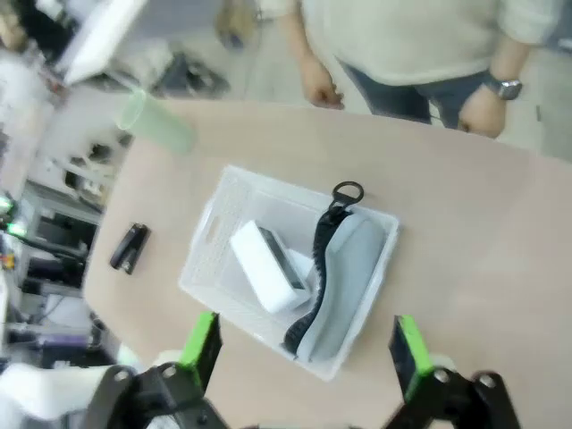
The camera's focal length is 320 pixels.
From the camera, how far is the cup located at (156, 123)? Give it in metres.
0.575 m.
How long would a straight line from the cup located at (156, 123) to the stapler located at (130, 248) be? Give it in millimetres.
That's roughly 280 mm.
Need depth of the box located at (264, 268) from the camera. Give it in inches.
Estimated at 17.1 in.
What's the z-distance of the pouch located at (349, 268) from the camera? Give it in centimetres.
Its depth is about 37.9 cm.
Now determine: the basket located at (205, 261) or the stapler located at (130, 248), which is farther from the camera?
The stapler is further.
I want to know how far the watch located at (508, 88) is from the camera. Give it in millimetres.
Somewhere near 368 mm.
